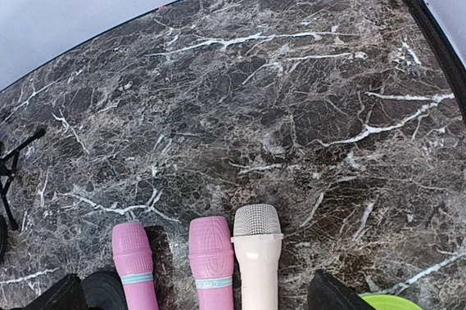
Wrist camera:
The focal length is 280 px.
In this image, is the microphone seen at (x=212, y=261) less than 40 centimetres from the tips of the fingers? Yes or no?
yes
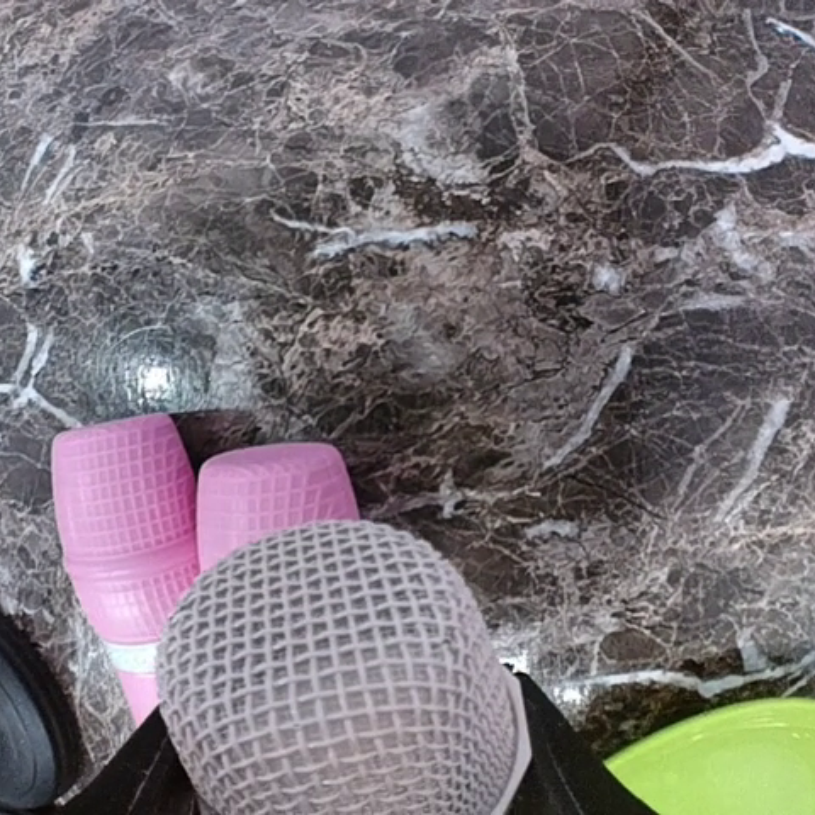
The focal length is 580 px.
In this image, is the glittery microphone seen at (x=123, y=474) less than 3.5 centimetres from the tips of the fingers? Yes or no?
no
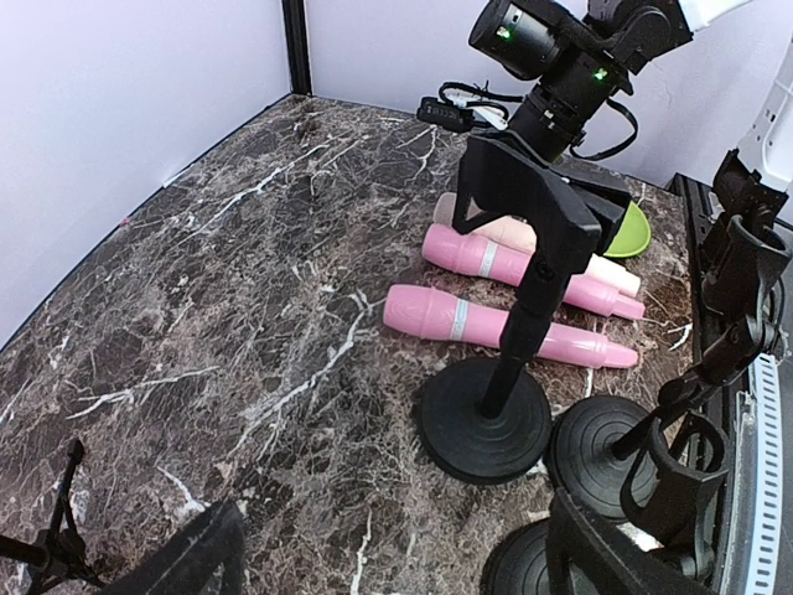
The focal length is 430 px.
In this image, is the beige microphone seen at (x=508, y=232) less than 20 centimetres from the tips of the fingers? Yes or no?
no
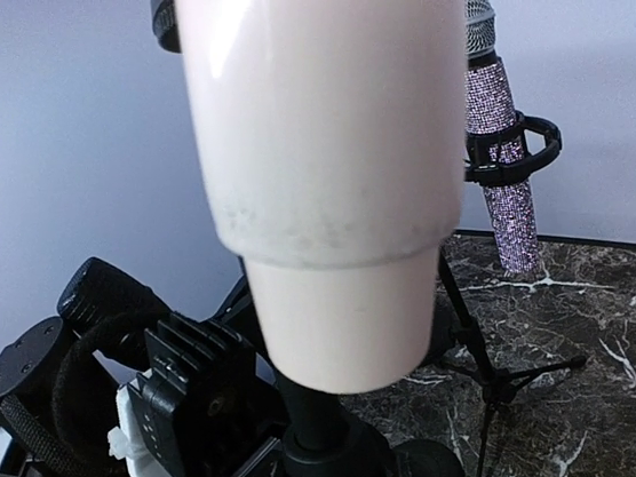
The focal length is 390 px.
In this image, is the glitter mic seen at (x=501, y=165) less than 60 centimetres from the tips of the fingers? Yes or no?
yes
